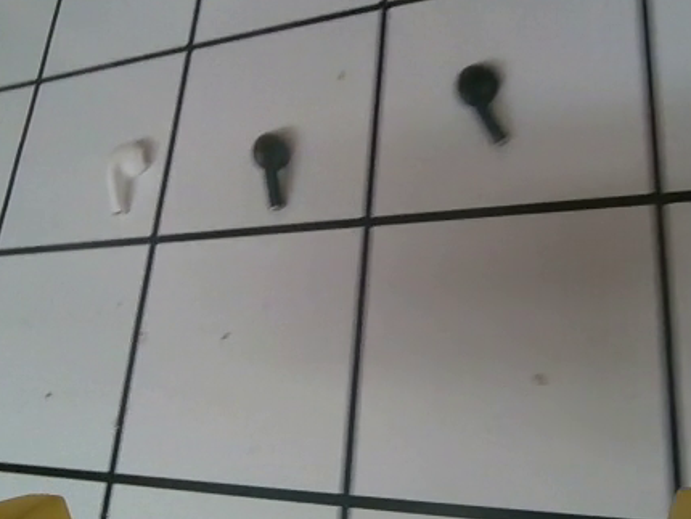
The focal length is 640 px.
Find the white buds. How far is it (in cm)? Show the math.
Position in the image: (127, 175)
Opposite edges: (110, 203), (141, 138)
Apparent size = √((141 - 110)² + (203 - 138)²) = 72 px
True size ≈ 3.5 cm
Distance = focal length · true size / apparent size = 640 · 3.5 / 72 = 31.1 cm
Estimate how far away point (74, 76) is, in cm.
33.2
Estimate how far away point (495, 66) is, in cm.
23.9
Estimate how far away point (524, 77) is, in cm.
23.3
